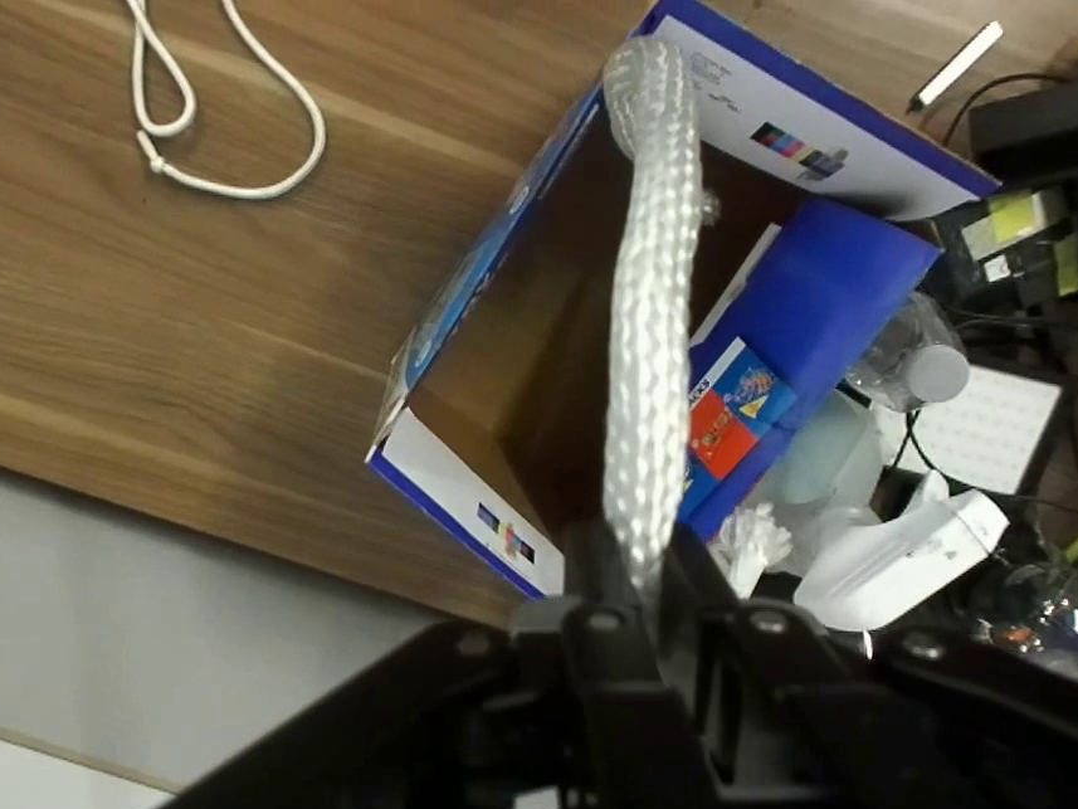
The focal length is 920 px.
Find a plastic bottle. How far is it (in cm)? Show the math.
Pixel: (912, 369)
Endpoints: (885, 405), (949, 326)
Apparent size = sqrt((949 - 885)^2 + (405 - 326)^2) = 102 px
Physical size: about 5.0 cm
Distance from the camera = focal length * physical size / apparent size = 920 * 5.0 / 102 = 45.1 cm
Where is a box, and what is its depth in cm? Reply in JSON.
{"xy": [488, 438], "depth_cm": 65.5}
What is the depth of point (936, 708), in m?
0.113
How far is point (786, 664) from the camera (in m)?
0.118
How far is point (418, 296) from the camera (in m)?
0.640
